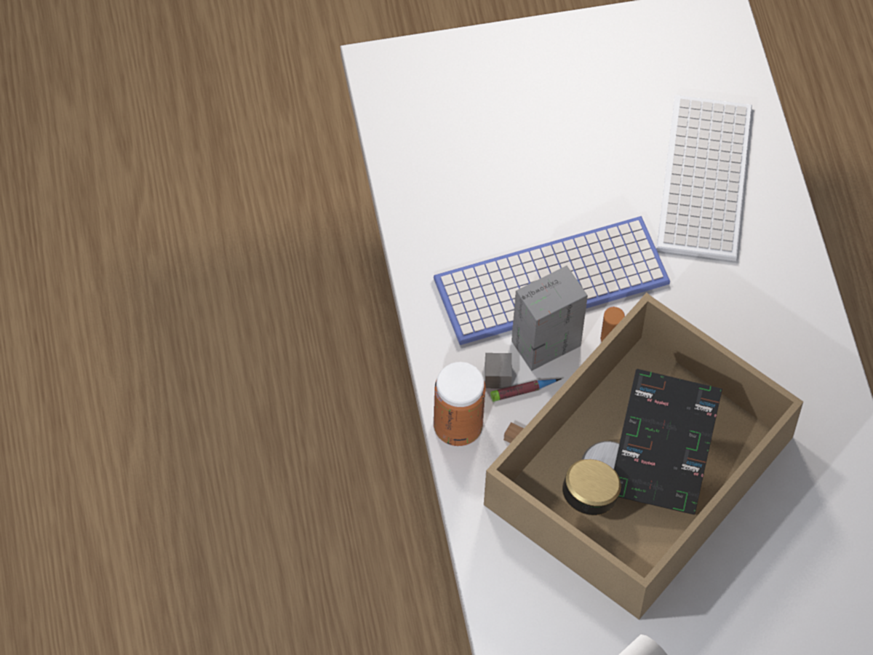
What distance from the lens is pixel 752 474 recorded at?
412.0 cm

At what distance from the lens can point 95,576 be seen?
4819mm

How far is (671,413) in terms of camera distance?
4.129 m

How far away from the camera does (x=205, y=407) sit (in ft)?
16.368

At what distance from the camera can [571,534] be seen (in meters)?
3.999

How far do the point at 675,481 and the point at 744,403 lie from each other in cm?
19.3

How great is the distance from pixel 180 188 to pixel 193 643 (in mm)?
948

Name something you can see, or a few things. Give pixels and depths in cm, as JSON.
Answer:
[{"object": "box", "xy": [548, 317], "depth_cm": 413.6}, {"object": "cube", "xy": [497, 370], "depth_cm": 421.6}]

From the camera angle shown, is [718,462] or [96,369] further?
[96,369]

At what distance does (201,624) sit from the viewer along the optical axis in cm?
477.8

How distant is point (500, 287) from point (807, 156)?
1180 millimetres

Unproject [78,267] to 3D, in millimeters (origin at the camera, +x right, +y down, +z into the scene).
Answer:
(-680, -114, 5131)

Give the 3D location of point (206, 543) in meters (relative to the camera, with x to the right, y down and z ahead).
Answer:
(-0.414, 0.388, 4.854)

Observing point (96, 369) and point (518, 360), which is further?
point (96, 369)

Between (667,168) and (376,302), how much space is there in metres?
0.857

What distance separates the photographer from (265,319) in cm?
508.3

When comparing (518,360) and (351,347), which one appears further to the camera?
(351,347)

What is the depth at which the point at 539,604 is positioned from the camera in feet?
13.348
